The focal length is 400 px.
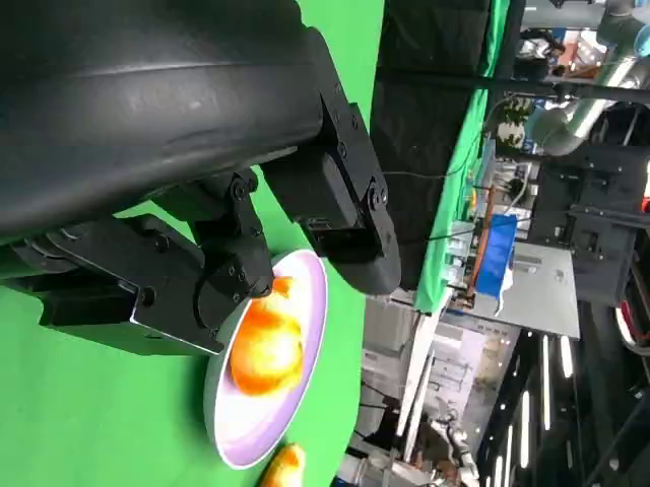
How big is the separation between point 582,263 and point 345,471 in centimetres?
205.7

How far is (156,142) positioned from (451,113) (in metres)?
0.860

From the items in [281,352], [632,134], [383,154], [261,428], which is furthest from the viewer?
[632,134]

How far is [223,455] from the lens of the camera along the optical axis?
296 mm

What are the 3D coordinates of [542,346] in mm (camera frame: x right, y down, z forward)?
(3223, 1547, 6028)

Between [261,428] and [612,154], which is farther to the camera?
[612,154]

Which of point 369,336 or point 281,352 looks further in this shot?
point 369,336

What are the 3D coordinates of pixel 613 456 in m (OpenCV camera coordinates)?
(2.926, 2.190, 4.082)

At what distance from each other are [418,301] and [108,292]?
1173mm

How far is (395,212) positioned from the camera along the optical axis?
3.459 ft

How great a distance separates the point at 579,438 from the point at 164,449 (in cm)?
613.3

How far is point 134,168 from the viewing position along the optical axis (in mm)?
61

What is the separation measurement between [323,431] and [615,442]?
4.820 m

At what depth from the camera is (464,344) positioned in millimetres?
6429

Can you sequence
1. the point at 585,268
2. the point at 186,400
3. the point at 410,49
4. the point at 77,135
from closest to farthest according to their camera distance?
1. the point at 77,135
2. the point at 186,400
3. the point at 410,49
4. the point at 585,268

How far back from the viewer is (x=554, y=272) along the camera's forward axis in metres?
1.638

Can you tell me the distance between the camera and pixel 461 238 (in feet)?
3.639

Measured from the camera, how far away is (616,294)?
2173mm

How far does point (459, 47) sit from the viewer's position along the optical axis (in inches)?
29.48

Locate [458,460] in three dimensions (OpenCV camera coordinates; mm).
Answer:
(767, 1295, 2376)

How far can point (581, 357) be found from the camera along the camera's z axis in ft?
18.891

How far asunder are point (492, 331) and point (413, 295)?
572.5 centimetres

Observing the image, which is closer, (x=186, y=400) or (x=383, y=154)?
(x=186, y=400)
